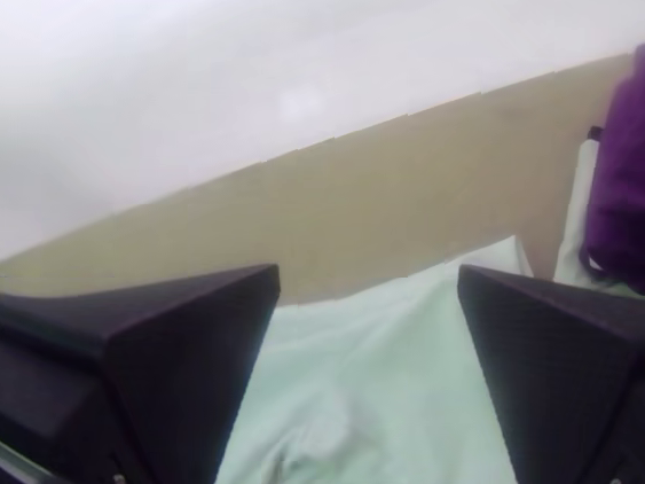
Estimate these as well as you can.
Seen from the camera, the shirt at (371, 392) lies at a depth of 33 cm.
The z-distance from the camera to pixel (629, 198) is 18 cm.
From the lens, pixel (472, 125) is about 39 cm away.
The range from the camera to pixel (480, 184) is 36 cm.
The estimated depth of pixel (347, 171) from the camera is 41 cm.
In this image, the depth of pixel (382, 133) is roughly 41 cm.
